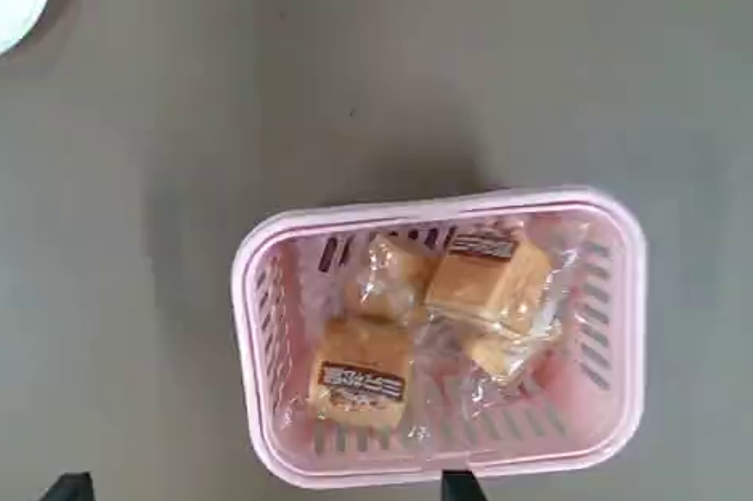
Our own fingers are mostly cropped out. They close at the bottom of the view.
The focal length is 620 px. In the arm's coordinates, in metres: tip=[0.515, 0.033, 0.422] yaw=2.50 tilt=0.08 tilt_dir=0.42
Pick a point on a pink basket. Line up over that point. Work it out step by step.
Pink basket: at (578, 416)
Where the gripper would land: (316, 235)
Error right in the picture ~ 0.202 m
Error up in the picture ~ -0.125 m
Picture right, in the arm's axes = (cos(yaw), sin(yaw)) = (cos(2.50), sin(2.50)) = (-0.801, 0.598)
Picture up, in the arm's axes = (-sin(yaw), cos(yaw)) = (-0.598, -0.801)
Move = error right * picture right + error up * picture up = 0.202 * (-0.801, 0.598) + (-0.125) * (-0.598, -0.801) = (-0.087, 0.221) m
New position = tip + move = (0.515, 0.033) + (-0.087, 0.221) = (0.428, 0.254) m
Length of the move = sqrt((-0.087)**2 + 0.221**2) = 0.238 m
Lined up before the move (within 0.02 m)? 0.238 >= 0.02, so no
